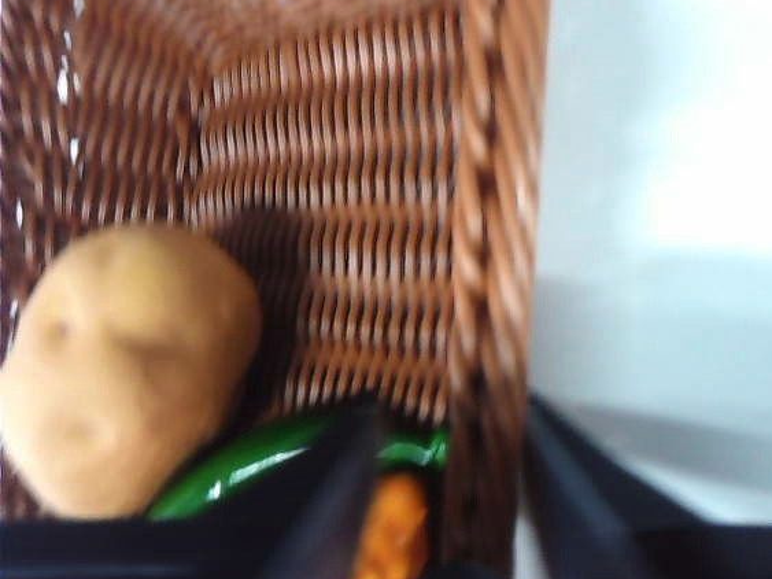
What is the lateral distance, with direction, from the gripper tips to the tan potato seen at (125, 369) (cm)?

8.8 centimetres to the left

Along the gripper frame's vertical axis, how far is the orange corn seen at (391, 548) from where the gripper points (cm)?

4.0 centimetres down

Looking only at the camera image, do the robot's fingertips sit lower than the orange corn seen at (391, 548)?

no

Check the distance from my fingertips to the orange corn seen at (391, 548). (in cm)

4.4 centimetres

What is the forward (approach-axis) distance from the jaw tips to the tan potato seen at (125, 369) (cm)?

4.4 centimetres

